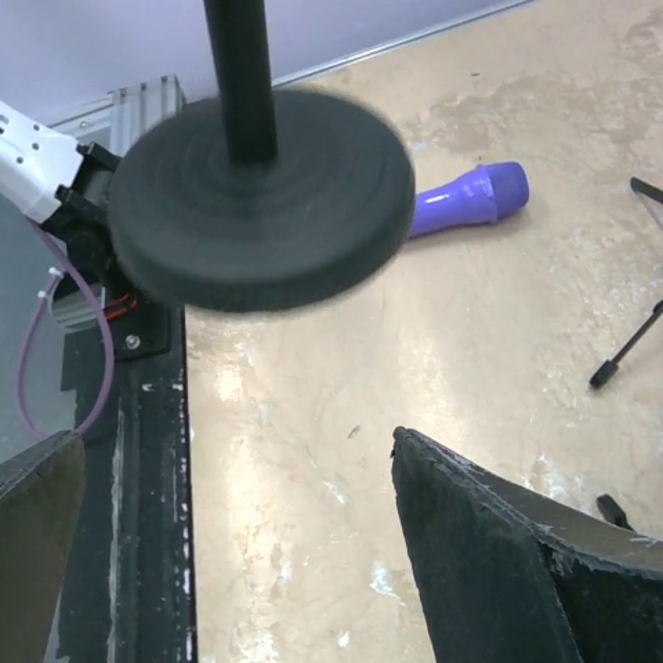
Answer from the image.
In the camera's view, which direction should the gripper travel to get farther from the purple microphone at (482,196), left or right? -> Left.
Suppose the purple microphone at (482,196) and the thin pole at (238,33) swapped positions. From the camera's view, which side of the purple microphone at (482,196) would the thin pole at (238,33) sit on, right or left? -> Right.
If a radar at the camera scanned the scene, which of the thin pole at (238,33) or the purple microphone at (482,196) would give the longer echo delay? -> The purple microphone.
